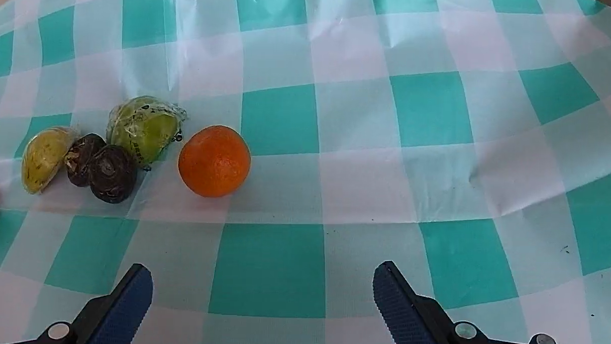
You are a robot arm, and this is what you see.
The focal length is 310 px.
1. If things can only be pushed rightward in the camera's view, which of the small orange at (216, 159) or the dark fruit at (112, 170) should be pushed to widen the gap between them?
[1] the dark fruit
[2] the small orange
[2]
2. Moving the center of a region of interest from the dark fruit at (112, 170) over to the small orange at (216, 159), is the horizontal move to the left or right?
[1] right
[2] left
[1]
3. Left or right: which direction should I push the teal-and-white cloth at (436, 109) to widen its gap from the photo's centre line?
[1] right
[2] left
[1]
